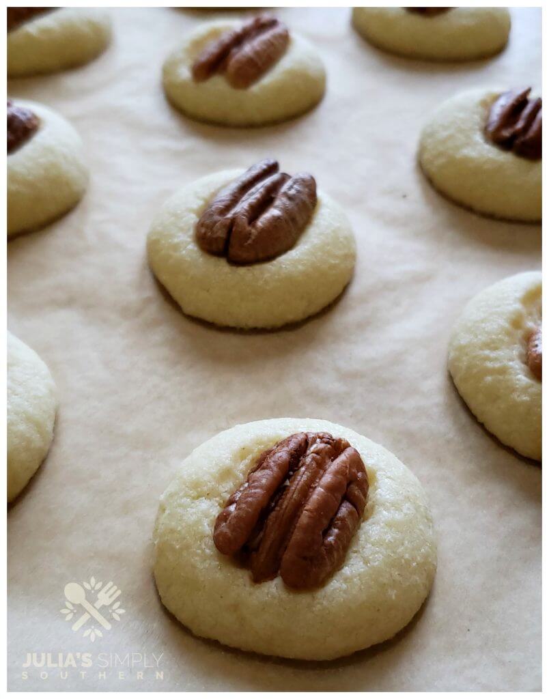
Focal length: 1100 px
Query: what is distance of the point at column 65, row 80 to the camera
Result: 29.6 centimetres
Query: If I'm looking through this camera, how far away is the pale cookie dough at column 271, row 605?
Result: 19.0 centimetres
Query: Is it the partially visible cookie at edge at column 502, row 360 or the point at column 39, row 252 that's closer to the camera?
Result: the partially visible cookie at edge at column 502, row 360
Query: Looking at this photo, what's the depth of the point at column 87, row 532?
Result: 20.9 centimetres
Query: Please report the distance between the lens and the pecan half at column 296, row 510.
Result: 19.2 centimetres
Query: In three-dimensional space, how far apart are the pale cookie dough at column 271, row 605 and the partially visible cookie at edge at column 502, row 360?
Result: 7.0 centimetres
